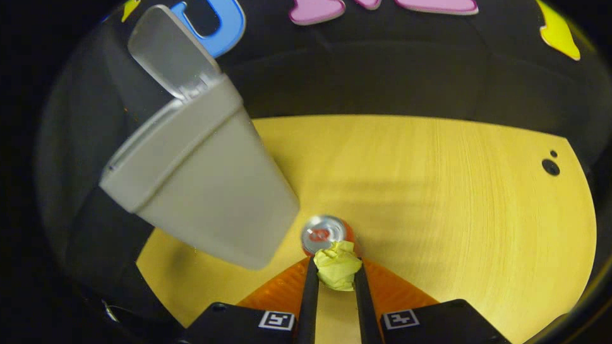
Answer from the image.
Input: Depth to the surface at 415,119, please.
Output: 43.1cm
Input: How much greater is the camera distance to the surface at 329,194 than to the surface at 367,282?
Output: 28.3cm
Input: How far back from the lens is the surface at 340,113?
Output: 53.0cm
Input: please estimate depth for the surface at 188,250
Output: 41.7cm
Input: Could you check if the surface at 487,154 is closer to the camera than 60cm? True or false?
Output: True
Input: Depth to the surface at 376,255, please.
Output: 27.3cm
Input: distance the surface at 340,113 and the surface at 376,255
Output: 41.7cm
